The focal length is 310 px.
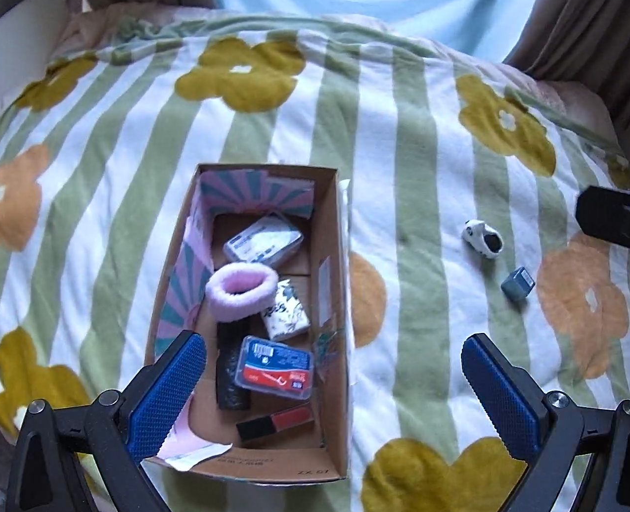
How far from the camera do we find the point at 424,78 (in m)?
0.494

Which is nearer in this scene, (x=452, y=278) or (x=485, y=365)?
(x=485, y=365)

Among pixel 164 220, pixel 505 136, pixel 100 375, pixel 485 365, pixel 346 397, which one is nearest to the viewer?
pixel 485 365

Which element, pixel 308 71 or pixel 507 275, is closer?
pixel 507 275

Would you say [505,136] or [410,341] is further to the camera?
[505,136]

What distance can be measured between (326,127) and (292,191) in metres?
0.140

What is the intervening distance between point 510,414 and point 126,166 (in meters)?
0.488

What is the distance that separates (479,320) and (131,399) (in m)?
0.385

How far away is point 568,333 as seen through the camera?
331 mm

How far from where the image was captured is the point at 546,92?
1.830 ft

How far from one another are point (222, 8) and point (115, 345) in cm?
91.7

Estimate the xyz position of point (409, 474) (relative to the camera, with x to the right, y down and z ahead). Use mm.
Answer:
(96, 233, 252)

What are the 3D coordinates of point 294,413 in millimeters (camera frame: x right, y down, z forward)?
(-22, 157, 277)

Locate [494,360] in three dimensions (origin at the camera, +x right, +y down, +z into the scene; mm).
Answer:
(59, 35, 85)

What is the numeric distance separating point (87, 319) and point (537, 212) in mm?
655

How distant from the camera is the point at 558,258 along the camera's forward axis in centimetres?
37.6

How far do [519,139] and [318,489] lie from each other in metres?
0.630

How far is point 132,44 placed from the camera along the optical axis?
52.1 cm

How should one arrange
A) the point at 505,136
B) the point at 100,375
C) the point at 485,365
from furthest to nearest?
the point at 505,136
the point at 100,375
the point at 485,365

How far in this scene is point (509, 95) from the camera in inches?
20.14

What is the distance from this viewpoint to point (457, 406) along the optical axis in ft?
0.972

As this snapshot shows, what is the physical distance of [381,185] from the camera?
16.00 inches

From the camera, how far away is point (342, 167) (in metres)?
0.413
